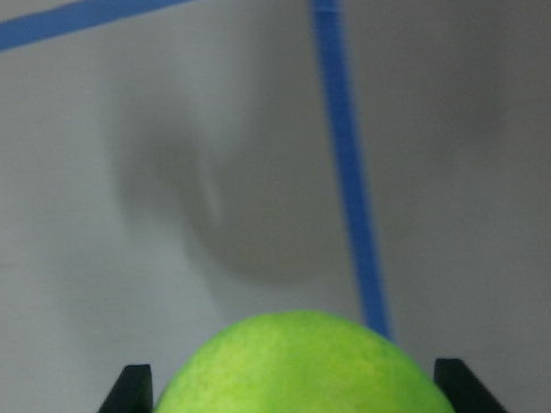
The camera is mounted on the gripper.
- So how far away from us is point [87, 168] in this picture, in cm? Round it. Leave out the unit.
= 20
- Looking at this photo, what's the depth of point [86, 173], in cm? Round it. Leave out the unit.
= 20
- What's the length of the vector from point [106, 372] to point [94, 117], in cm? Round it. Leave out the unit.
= 11
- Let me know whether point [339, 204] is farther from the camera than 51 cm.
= no
